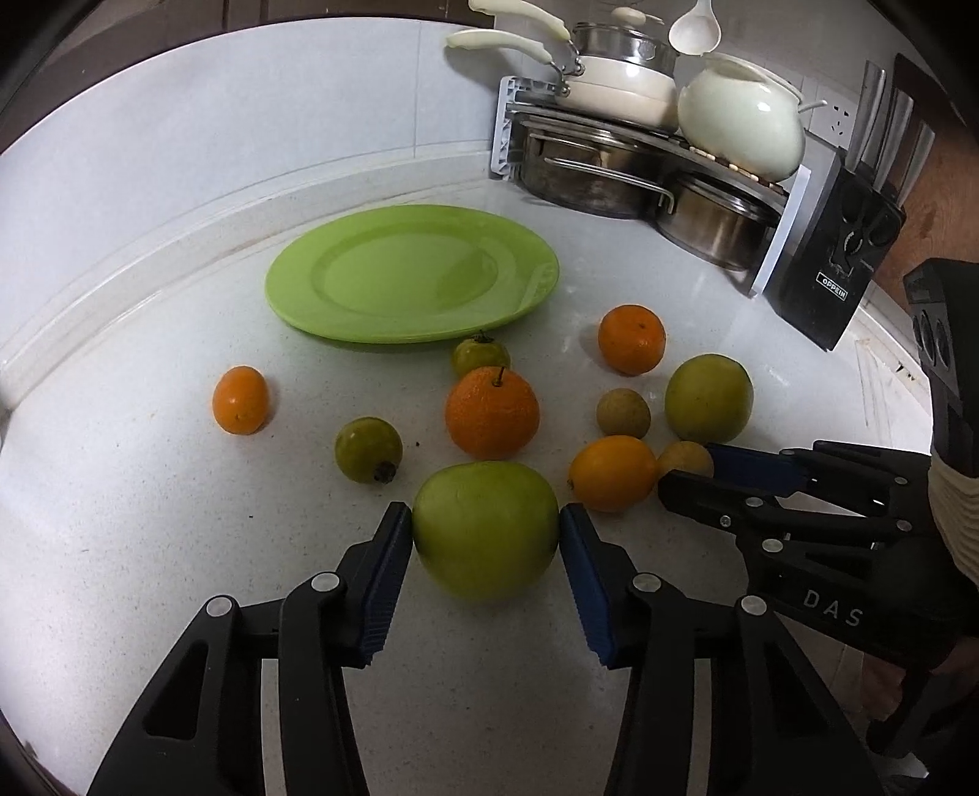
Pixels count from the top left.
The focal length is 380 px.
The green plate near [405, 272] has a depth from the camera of 26.4cm.
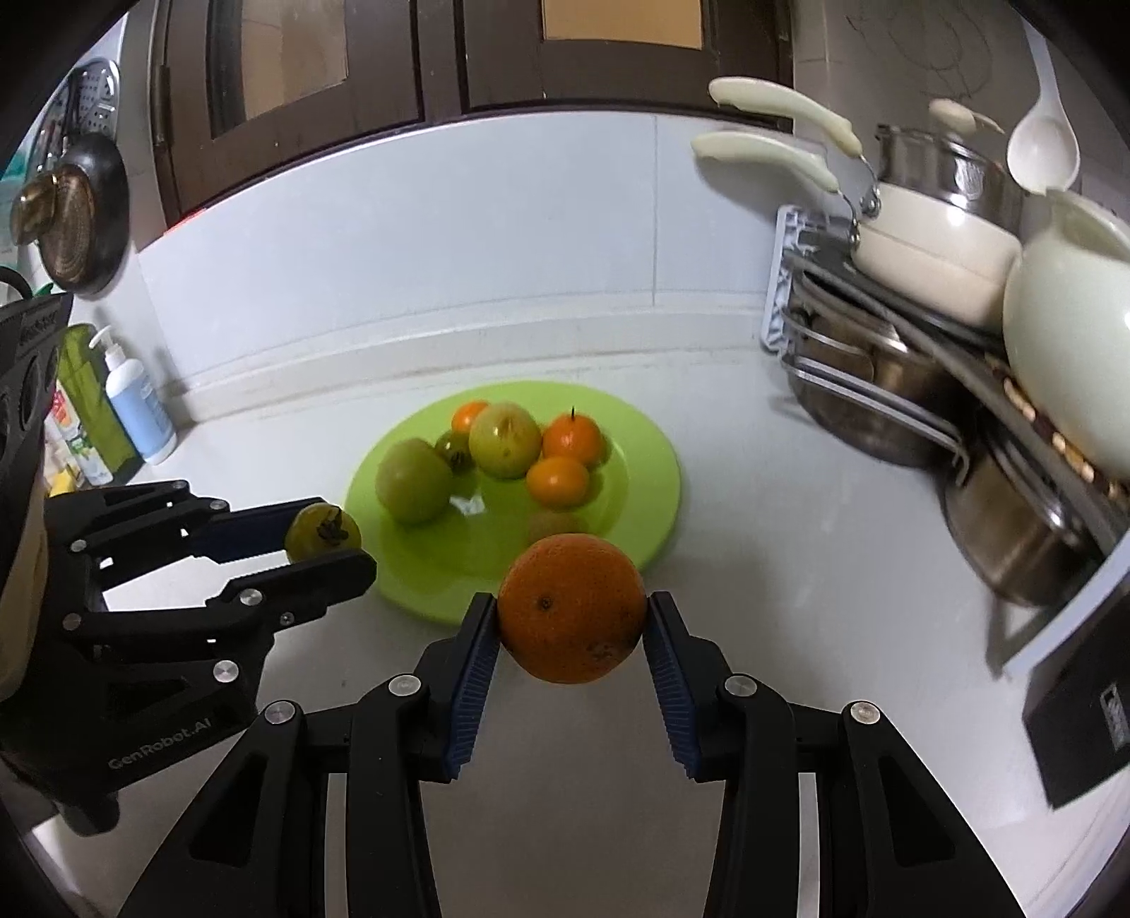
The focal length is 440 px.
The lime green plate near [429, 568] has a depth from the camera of 23.4cm.
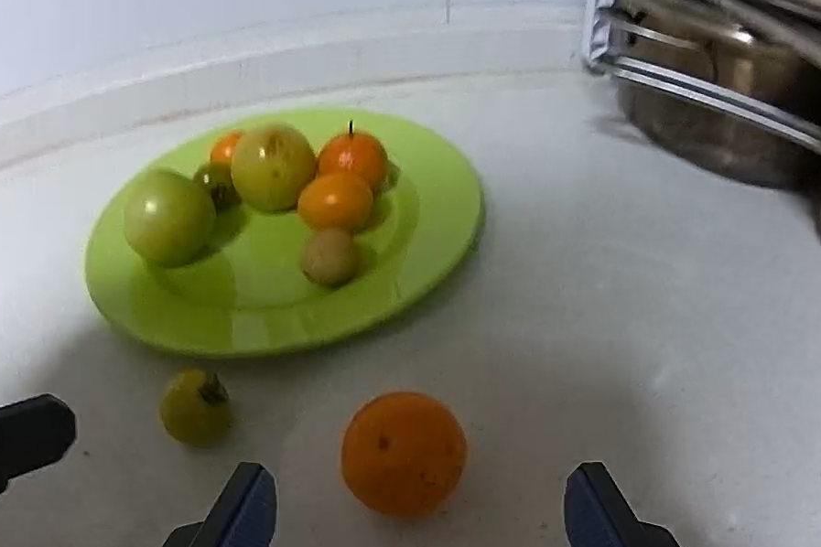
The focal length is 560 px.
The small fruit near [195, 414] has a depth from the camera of 19.6cm.
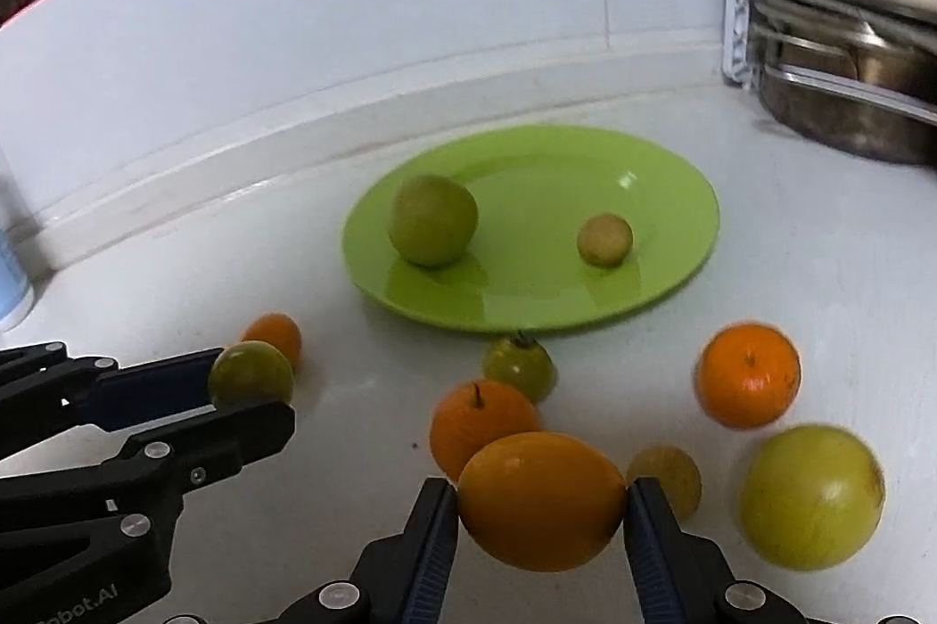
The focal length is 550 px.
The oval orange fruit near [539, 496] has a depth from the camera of 10.7cm.
